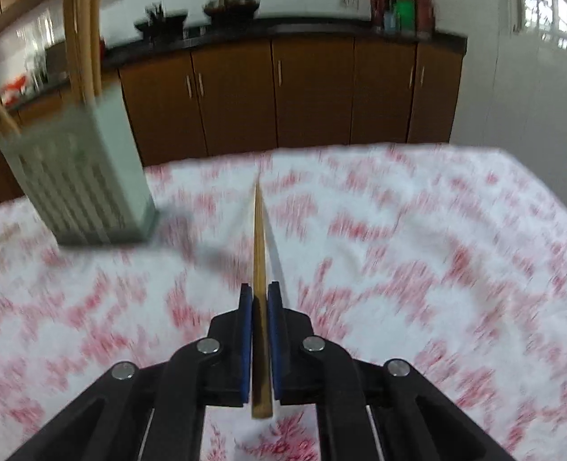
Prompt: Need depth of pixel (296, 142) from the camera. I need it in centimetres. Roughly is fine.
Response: 144 cm.

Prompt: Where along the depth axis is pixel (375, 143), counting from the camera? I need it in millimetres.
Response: 1506 mm.

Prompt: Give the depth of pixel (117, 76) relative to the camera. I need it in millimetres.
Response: 1010 mm.

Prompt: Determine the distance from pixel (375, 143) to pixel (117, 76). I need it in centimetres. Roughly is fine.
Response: 145 cm.

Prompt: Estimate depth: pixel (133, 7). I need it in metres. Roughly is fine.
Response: 1.13 m.

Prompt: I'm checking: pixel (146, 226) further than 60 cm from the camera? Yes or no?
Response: No.

